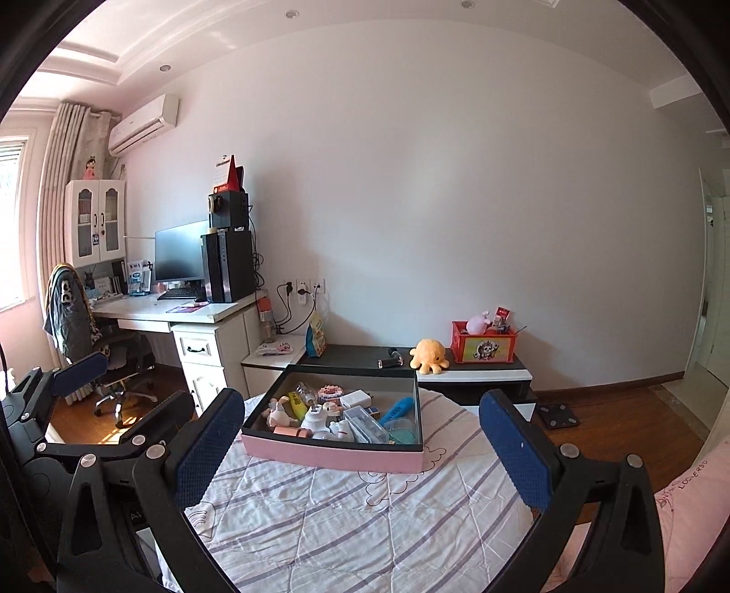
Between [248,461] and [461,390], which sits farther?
[461,390]

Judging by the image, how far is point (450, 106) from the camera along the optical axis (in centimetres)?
121.2

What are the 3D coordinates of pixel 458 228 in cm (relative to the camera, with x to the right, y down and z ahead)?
(53.1, -44.9, 139.3)

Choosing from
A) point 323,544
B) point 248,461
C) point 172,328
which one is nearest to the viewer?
point 323,544

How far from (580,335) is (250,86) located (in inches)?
106.86

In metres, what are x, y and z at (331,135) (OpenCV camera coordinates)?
(-0.157, -0.996, 1.354)

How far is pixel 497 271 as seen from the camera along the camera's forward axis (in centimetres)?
141.6

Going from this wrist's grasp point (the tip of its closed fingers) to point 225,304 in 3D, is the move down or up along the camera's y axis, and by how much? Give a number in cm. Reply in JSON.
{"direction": "up", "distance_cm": 7.8}

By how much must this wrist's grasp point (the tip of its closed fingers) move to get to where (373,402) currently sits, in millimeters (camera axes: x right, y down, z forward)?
(28, 144, 417)

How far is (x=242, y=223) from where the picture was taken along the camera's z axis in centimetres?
139.2

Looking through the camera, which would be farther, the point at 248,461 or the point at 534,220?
the point at 534,220

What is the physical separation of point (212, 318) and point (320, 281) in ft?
2.14

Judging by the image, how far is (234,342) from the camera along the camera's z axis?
1.29m

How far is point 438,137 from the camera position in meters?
1.28

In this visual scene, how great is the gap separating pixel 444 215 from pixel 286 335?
1.11 meters

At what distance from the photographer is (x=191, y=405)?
0.12 metres

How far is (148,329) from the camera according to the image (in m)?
1.20

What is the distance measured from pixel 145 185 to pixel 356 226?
70.07 inches

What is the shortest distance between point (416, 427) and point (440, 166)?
4.496 feet

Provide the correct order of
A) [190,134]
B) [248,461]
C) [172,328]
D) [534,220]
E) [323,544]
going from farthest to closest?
[190,134] → [534,220] → [172,328] → [248,461] → [323,544]

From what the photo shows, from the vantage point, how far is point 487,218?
4.442 feet

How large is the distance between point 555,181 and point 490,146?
0.46m

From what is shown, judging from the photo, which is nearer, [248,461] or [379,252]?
[248,461]

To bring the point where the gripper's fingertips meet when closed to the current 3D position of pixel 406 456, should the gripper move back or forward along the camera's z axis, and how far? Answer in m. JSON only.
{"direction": "forward", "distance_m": 0.224}

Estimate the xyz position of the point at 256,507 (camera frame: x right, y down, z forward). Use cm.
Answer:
(-13.6, 25.9, 28.9)

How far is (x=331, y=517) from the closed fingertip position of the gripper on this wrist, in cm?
27.5

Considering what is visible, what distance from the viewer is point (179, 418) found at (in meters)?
0.11
